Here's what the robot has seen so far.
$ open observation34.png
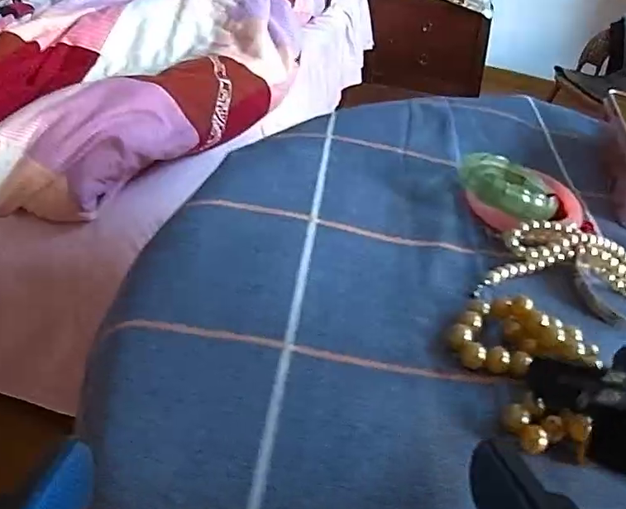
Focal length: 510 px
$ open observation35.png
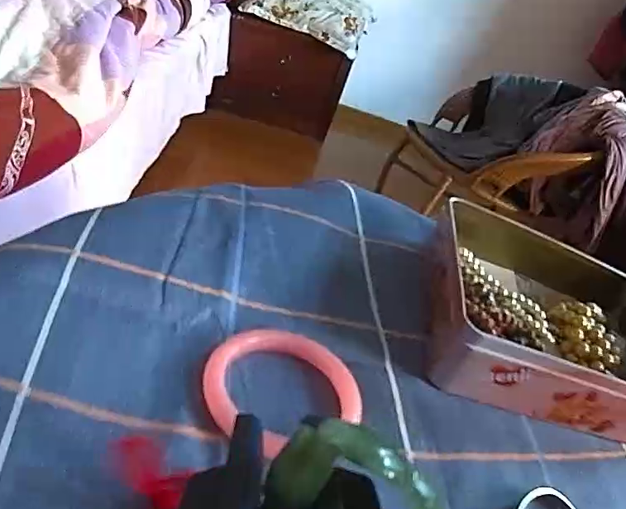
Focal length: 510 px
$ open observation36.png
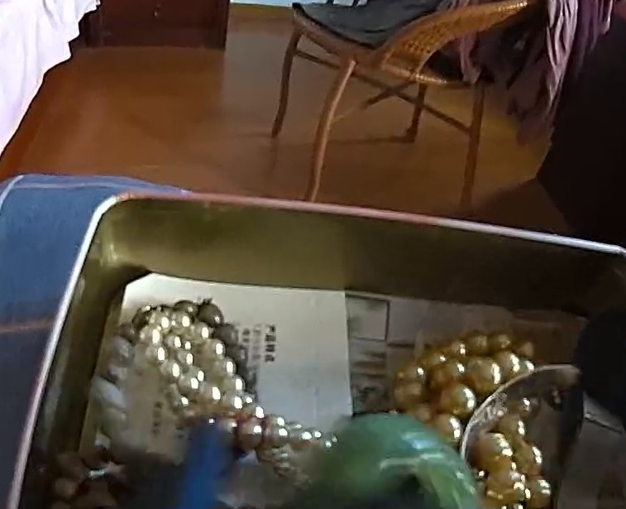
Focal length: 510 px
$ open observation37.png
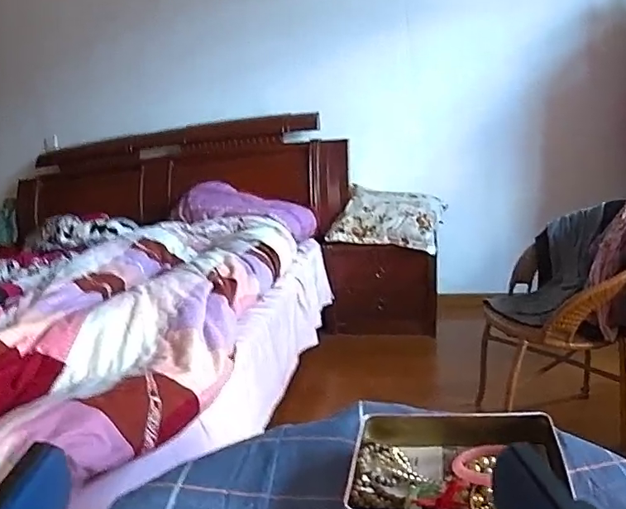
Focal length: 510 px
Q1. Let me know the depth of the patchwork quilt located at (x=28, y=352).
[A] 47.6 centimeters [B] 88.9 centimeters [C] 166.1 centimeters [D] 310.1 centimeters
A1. B

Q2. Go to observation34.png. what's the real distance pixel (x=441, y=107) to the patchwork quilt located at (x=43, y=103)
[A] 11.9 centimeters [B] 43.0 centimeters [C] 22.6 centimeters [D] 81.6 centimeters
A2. B

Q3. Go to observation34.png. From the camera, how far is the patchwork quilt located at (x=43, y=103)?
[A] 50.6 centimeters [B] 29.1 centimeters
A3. A

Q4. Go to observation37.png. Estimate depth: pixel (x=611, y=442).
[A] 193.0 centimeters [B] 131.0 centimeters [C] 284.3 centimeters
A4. B

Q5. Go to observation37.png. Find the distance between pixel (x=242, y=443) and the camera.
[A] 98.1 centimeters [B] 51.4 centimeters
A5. B

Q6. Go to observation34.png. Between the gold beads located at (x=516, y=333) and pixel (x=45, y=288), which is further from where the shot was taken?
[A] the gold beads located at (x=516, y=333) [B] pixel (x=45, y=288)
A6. B

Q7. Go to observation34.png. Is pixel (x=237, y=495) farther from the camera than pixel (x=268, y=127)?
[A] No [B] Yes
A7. A

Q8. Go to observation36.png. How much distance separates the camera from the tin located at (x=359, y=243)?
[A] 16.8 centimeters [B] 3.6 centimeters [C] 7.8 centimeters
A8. A

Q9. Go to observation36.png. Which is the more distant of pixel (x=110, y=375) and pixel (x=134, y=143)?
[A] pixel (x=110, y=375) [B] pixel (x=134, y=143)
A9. B

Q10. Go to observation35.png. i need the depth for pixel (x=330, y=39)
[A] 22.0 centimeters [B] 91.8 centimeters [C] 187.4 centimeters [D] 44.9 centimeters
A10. C

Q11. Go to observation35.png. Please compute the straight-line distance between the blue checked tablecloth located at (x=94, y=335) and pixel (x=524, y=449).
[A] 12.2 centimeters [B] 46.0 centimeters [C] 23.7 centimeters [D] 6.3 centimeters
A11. C

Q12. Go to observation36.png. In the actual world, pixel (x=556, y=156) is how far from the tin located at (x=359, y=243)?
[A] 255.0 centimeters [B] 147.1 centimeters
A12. B

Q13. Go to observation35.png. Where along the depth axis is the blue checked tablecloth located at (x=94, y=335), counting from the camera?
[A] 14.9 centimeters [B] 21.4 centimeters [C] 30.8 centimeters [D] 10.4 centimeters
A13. B

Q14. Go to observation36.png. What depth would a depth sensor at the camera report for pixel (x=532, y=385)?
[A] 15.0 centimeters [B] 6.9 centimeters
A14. A

